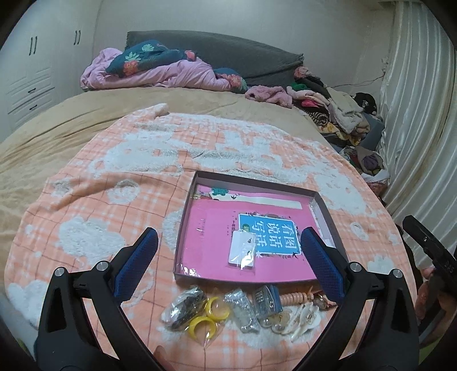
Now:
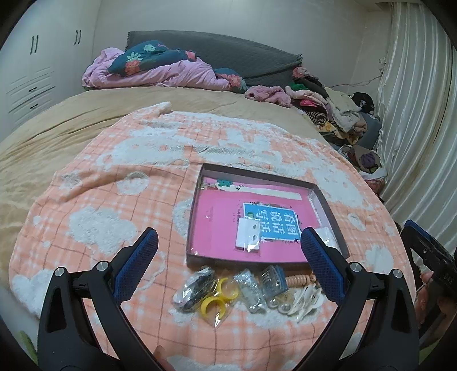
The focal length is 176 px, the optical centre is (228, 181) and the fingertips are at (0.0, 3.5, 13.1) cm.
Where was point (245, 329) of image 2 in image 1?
[236, 349]
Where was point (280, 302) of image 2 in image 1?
[274, 322]
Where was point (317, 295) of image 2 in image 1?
[314, 315]
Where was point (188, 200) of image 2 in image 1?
[180, 211]
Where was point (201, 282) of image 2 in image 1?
[189, 303]
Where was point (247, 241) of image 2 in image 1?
[241, 257]
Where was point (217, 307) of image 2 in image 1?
[206, 327]
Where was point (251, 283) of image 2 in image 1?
[243, 303]
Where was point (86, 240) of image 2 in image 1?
[75, 252]
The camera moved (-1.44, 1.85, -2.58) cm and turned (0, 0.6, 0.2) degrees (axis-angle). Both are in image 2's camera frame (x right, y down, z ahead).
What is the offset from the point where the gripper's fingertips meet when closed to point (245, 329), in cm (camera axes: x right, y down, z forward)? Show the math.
In image 1: (236, 349)
Lens distortion: too large to triangulate
Estimated depth ≈ 18.1 cm
Right of the camera ≈ 2.4 cm
Down from the camera ≈ 20.8 cm
Offset = (right, down, depth) - fingertips = (2.4, 20.8, 18.1) - (0.0, 3.5, 13.1) = (2.4, 17.3, 5.0) cm
Between the fingers? no
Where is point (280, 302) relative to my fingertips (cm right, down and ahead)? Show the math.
In image 1: (274, 322)
Lens distortion: too large to triangulate
Estimated depth ≈ 20.8 cm
Right of the camera ≈ 7.8 cm
Down from the camera ≈ 17.9 cm
Offset = (right, down, depth) - fingertips = (7.8, 17.9, 20.8) - (0.0, 3.5, 13.1) = (7.8, 14.4, 7.7) cm
Between the fingers? no
